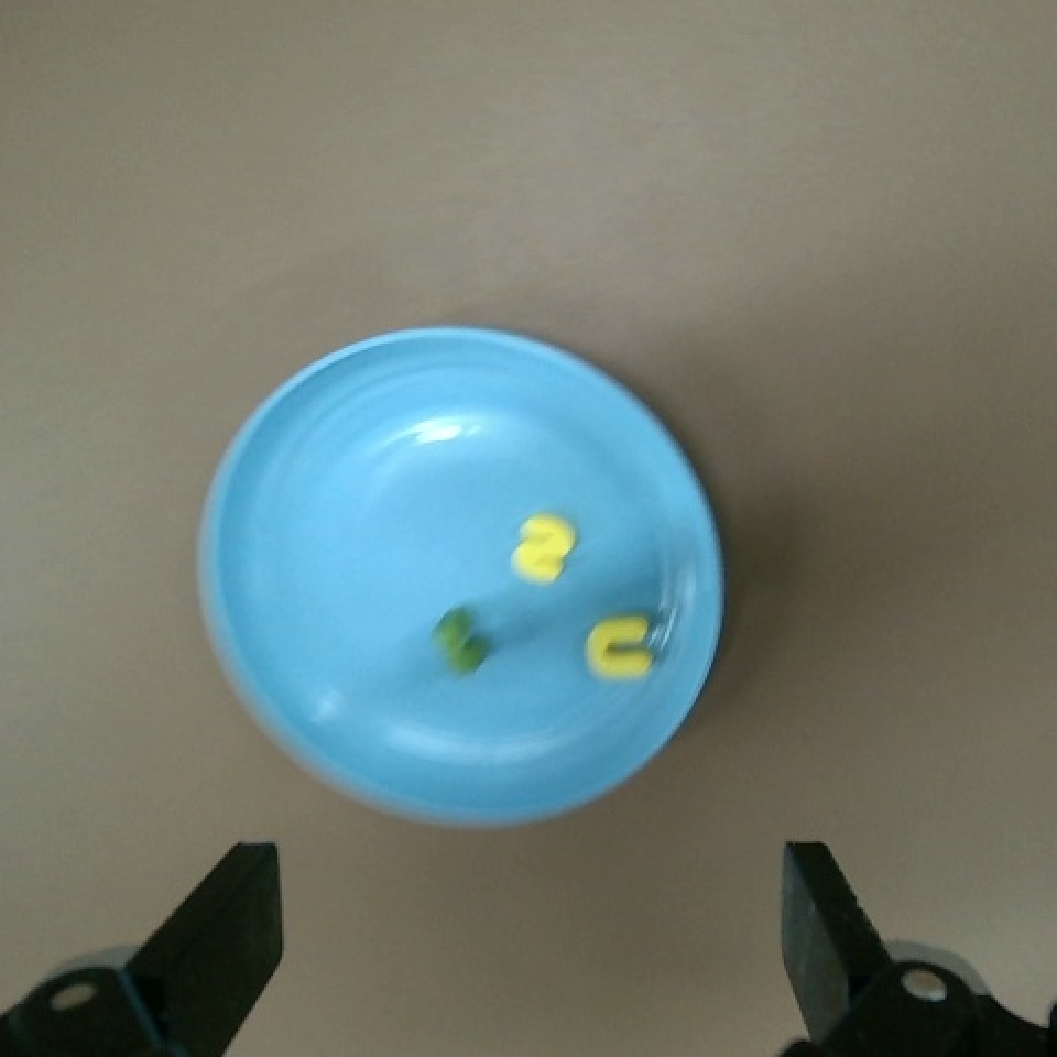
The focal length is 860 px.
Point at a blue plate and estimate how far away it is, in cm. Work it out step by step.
Location: (373, 500)
Edge pixels: (201, 575), (721, 575)
Size in the image = 721 − 201 = 520 px
True size ≈ 19.8 cm
Distance = focal length × true size / size in the image = 860 × 19.8 / 520 = 32.7 cm
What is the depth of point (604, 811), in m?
0.375
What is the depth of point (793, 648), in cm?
34.8
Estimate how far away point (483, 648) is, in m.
0.348
